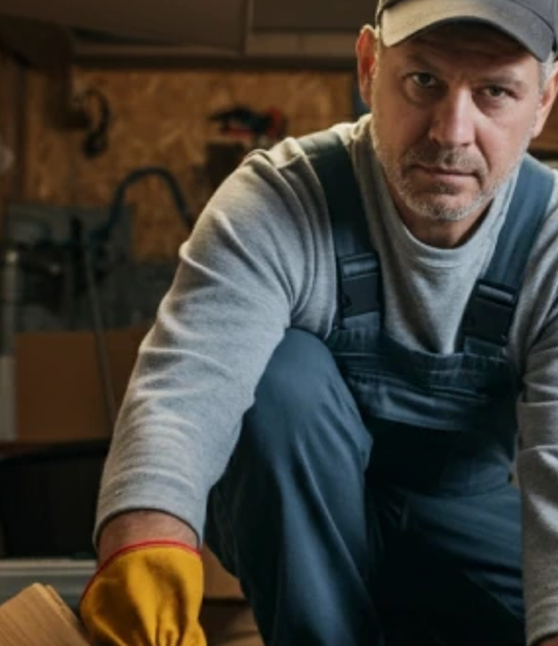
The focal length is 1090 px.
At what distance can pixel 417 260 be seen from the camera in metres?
1.12

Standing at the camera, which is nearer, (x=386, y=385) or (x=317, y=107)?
(x=386, y=385)

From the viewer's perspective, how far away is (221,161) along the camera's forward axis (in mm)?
3690

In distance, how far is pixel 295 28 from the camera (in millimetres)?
3682

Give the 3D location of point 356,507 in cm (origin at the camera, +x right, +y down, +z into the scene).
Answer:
(8, 20, 114)

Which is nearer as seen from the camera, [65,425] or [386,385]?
[386,385]

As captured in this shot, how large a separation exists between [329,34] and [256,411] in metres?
2.80

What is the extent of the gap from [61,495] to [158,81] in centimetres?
189

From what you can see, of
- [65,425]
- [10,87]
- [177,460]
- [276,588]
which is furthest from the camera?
[10,87]

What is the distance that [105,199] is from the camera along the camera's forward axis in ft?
12.4

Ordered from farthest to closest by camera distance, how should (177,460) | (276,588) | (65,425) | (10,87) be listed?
(10,87)
(65,425)
(276,588)
(177,460)

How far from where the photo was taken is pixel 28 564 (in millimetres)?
2004

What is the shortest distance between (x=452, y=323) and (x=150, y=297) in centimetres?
232

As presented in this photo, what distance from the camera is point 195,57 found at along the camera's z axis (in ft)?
12.5

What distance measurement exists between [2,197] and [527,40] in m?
2.76

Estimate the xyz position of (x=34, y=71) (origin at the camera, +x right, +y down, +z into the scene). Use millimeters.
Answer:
(-807, -823, 3825)

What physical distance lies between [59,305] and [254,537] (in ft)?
7.60

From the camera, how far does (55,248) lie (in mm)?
3395

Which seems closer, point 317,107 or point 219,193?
point 219,193

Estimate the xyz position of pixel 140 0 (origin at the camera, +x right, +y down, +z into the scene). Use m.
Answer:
(-0.31, -0.72, 2.59)

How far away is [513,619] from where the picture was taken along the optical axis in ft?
3.89

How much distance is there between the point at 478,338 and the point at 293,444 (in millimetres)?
226

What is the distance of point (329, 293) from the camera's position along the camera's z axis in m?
1.15
